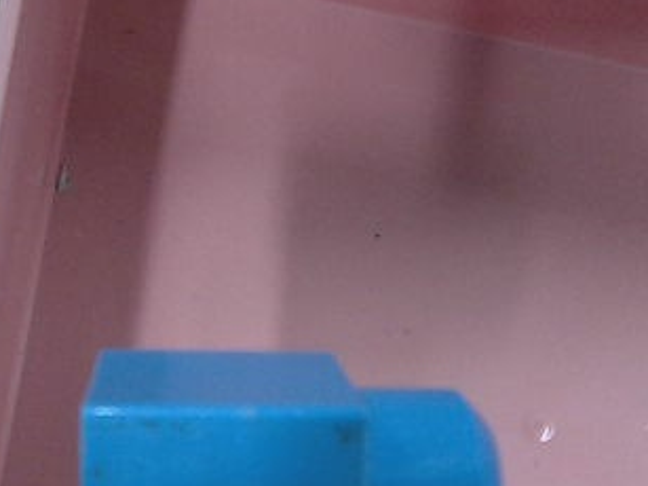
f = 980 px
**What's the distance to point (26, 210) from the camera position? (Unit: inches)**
Around 9.6 in

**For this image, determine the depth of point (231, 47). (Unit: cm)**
Around 27.7 cm

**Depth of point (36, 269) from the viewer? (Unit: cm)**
Around 26.3 cm

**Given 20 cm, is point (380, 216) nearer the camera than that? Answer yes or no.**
No

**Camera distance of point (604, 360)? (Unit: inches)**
Around 12.1 in

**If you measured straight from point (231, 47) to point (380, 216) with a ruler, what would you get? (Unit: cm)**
Around 6.5 cm

